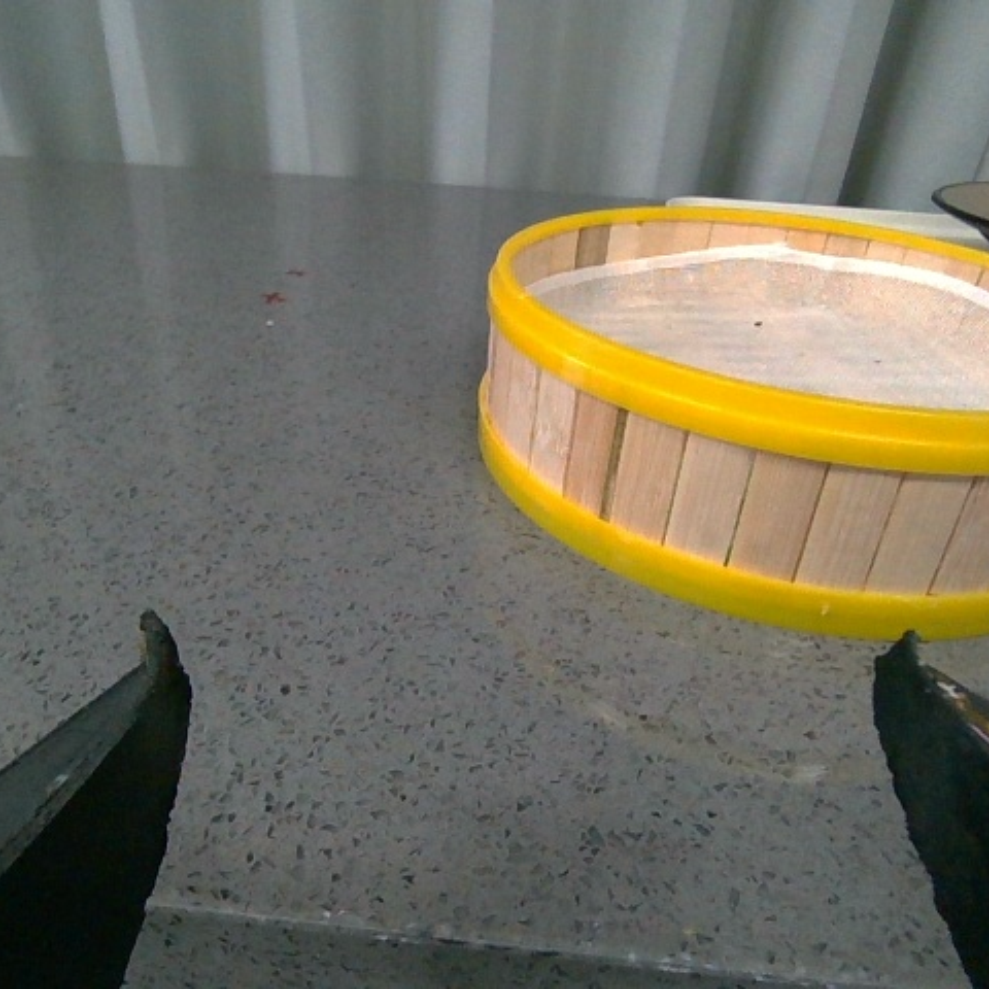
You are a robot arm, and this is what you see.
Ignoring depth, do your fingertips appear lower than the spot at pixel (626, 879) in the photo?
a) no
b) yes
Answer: a)
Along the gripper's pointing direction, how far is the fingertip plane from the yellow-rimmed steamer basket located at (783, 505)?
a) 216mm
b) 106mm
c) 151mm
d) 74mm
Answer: b)
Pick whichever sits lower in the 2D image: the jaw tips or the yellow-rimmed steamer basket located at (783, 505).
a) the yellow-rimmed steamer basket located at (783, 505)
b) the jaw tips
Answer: b)
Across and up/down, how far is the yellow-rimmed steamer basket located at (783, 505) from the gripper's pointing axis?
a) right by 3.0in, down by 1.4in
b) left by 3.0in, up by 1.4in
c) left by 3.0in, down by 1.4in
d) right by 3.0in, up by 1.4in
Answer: a)
